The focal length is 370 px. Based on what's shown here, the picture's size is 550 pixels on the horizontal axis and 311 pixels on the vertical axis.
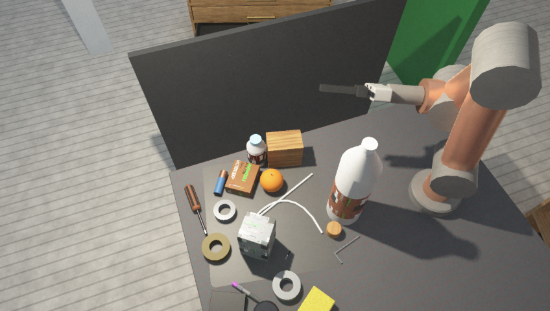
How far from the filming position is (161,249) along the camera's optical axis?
5.328 feet

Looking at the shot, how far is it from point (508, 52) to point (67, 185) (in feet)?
6.035

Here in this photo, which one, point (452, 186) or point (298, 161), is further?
point (298, 161)

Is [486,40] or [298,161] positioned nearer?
[486,40]

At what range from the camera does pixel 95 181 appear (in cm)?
179.9

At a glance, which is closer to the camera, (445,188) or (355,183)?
(355,183)

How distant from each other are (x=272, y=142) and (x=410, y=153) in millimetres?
410

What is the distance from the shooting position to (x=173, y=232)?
1.666 meters

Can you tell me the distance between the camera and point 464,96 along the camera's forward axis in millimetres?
705

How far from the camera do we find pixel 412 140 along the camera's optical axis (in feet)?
3.609

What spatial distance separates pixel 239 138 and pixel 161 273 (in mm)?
657

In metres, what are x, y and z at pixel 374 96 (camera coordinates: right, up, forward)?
(0.203, 0.121, 0.763)

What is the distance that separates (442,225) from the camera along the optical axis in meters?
0.960

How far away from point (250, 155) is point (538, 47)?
25.73 inches

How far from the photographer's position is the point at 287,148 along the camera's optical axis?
97.5 cm

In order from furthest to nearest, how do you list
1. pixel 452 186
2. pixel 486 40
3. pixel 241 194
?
pixel 241 194, pixel 452 186, pixel 486 40

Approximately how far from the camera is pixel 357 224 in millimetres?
960

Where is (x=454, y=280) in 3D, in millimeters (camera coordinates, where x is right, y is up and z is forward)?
(428, -297, 888)

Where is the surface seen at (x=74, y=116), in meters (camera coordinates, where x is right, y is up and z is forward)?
(-1.074, 0.211, 2.005)

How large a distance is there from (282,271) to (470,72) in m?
0.572

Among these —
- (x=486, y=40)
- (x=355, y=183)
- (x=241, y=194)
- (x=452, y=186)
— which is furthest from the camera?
(x=241, y=194)

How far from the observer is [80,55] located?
225.0 cm

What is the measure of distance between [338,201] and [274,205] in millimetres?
188
